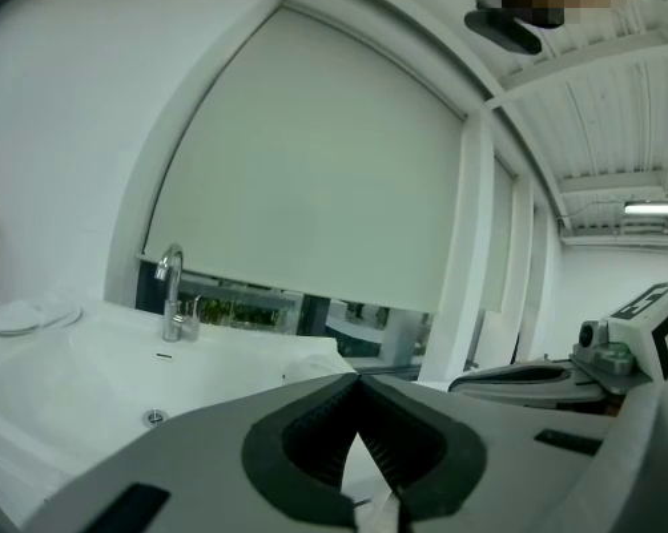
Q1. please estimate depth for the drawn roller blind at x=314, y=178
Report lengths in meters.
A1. Roughly 0.816 meters.

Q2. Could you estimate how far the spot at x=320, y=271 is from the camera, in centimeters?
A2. Maybe 84.8 centimeters.

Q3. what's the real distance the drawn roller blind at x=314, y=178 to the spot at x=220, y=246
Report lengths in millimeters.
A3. I get 460 millimeters.

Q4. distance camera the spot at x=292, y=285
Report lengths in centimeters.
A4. It's about 80.4 centimeters away.

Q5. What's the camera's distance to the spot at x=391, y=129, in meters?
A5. It's 0.960 meters away.

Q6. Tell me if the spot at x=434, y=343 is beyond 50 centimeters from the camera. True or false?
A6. true

